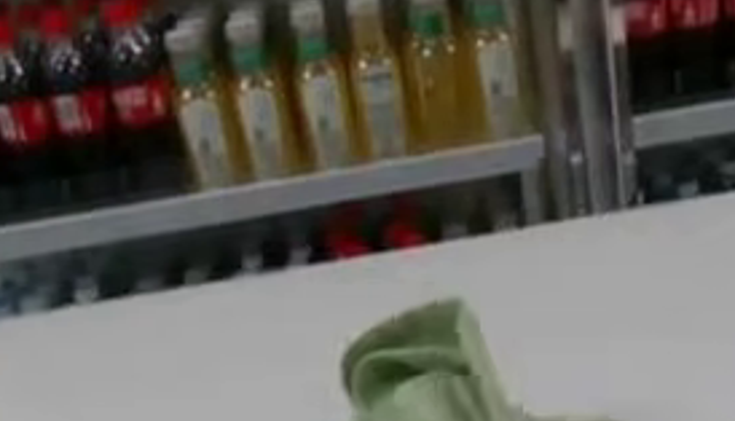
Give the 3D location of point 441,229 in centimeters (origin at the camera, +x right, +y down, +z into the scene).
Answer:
(11.1, 2.9, 129.5)

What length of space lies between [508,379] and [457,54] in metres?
0.769

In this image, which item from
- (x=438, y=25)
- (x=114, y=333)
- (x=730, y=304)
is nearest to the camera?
(x=730, y=304)

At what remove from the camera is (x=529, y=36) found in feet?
3.528

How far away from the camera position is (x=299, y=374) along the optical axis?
0.439 meters

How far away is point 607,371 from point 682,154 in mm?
1033

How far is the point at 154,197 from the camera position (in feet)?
3.661

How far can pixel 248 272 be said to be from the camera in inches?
49.70

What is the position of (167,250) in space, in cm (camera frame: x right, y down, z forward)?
(-30.0, 6.4, 137.2)

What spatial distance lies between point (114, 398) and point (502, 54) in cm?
75.5

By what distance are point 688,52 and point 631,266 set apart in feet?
2.288

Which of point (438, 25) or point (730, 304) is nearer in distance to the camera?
point (730, 304)

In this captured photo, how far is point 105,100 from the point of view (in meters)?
1.097

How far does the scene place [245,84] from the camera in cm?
109.4

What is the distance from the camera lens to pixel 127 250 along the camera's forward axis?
4.452 feet

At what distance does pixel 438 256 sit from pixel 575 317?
0.131 m

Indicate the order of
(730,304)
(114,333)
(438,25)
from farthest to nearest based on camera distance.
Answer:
(438,25) → (114,333) → (730,304)

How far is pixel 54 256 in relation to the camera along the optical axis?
1.333 meters

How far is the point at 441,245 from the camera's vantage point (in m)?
0.571

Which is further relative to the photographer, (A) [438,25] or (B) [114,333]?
(A) [438,25]

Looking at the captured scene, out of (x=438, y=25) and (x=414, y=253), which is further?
(x=438, y=25)

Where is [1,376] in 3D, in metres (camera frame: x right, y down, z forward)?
(-0.201, 0.092, 0.498)

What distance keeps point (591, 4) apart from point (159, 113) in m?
0.522
